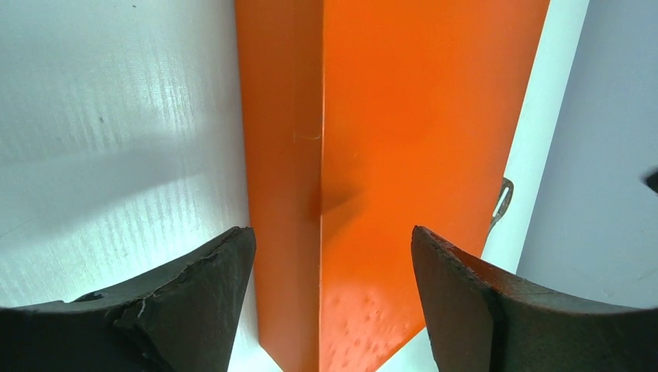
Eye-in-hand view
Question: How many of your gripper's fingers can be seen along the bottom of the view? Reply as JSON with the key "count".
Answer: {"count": 2}

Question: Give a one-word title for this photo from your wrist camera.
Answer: Gripping

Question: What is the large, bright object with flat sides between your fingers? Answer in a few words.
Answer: An orange box

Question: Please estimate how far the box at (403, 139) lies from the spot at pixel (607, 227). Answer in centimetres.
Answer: about 71.3 centimetres

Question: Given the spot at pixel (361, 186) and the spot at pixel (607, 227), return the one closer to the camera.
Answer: the spot at pixel (361, 186)

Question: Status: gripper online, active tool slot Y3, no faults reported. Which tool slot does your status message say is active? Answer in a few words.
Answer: Tool slot Y3

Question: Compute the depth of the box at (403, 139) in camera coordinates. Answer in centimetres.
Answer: about 17.7 centimetres

